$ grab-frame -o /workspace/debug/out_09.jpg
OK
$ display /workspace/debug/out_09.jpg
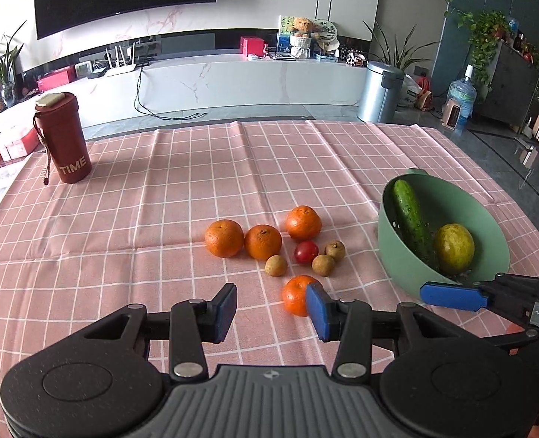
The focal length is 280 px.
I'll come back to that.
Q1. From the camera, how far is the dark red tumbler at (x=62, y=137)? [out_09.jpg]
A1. Roughly 35.2cm

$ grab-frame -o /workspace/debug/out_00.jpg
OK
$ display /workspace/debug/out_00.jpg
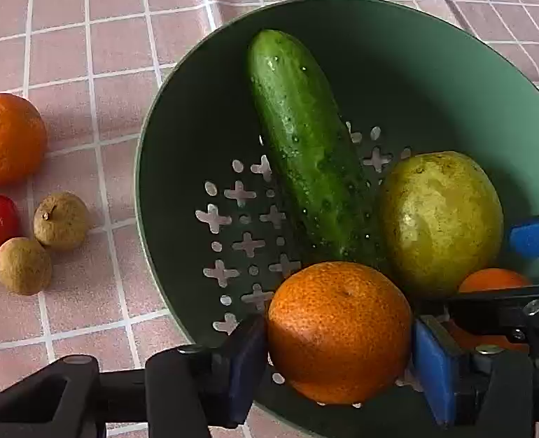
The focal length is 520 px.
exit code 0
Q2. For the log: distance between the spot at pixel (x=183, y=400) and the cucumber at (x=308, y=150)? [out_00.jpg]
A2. Roughly 13.3cm

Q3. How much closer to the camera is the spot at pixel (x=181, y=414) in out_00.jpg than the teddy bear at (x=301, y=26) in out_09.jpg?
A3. 142.1cm

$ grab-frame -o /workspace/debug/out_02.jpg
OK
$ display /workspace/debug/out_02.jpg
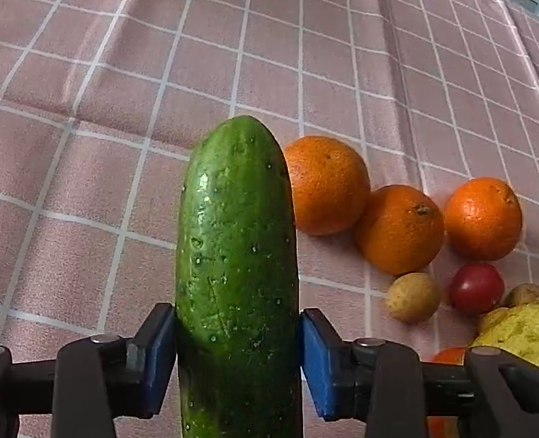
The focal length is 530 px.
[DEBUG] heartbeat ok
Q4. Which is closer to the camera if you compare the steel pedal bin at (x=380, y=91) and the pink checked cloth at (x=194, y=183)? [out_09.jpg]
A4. The pink checked cloth

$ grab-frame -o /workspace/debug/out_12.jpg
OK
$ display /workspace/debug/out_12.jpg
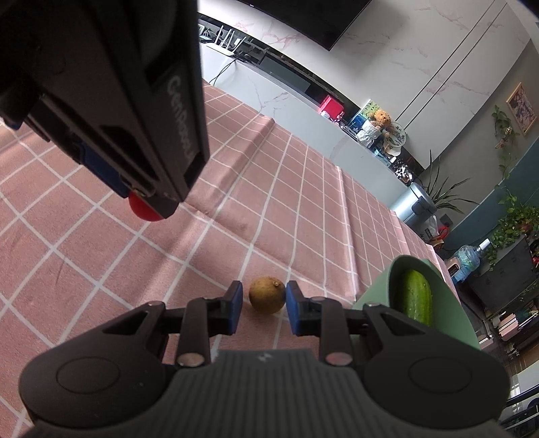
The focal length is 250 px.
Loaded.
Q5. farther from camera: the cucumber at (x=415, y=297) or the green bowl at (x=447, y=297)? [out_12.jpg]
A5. The green bowl

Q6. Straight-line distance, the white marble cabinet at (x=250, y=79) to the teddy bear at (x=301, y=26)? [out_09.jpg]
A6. Roughly 52.1cm

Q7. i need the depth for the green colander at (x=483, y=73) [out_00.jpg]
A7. Roughly 23.1cm

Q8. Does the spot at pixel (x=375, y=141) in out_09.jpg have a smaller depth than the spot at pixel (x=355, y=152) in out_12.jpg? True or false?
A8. True

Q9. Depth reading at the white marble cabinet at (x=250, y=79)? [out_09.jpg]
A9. Roughly 155.1cm

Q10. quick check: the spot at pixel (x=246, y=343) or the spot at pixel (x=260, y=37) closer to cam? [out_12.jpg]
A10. The spot at pixel (x=246, y=343)

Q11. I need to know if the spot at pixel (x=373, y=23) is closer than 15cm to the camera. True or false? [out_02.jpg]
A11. False

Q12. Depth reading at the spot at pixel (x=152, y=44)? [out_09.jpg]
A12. Roughly 143.1cm

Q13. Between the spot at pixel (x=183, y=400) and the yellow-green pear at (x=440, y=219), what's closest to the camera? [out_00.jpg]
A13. The spot at pixel (x=183, y=400)

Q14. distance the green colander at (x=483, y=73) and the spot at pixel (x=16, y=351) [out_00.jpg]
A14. Roughly 25.5cm

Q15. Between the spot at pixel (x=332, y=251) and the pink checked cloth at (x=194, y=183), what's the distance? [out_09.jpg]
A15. Roughly 23.9cm

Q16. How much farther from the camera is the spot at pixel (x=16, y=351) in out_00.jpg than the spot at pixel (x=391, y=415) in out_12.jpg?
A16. 17.5cm

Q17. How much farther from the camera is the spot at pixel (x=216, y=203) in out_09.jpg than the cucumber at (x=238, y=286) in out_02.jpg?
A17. 27.1cm

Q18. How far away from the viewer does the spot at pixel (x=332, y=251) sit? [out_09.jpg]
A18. Roughly 31.8cm

